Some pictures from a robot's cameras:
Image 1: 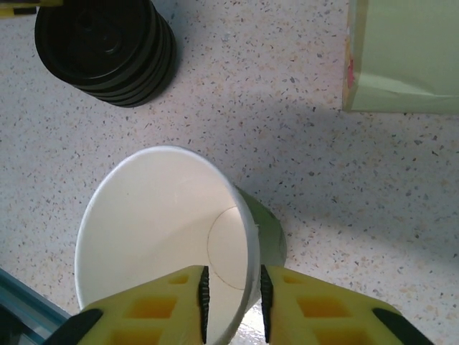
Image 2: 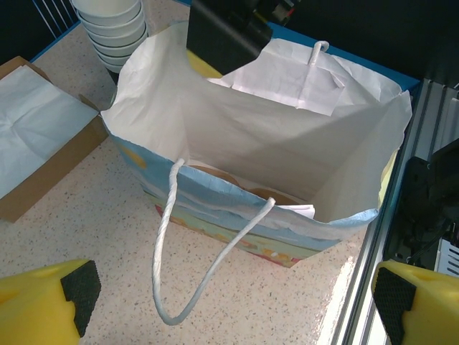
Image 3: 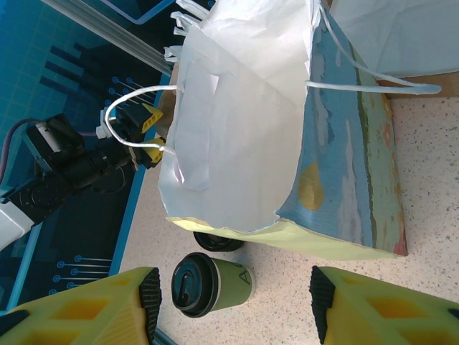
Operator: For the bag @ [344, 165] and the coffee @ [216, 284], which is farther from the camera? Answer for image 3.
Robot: I think the coffee.
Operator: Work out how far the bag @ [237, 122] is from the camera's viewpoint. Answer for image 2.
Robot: The bag @ [237, 122] sits about 336 mm away.
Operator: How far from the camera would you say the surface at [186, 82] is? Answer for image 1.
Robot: Roughly 249 mm.
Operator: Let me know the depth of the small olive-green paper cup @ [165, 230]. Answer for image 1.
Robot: Maybe 163 mm.
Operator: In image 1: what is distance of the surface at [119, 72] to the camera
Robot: Somewhere near 195 mm.
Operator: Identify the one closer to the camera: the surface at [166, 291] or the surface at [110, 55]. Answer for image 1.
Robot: It looks like the surface at [166, 291] is nearer.
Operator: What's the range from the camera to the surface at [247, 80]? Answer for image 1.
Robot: The depth is 230 mm.
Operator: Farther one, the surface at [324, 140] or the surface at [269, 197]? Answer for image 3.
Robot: The surface at [269, 197] is farther.
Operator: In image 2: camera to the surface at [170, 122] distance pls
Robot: 340 mm.
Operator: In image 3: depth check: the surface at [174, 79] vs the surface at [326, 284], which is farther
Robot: The surface at [174, 79] sits farther back.
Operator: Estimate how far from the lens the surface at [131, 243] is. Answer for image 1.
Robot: Roughly 145 mm from the viewpoint.
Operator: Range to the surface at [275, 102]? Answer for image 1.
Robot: Depth: 219 mm.
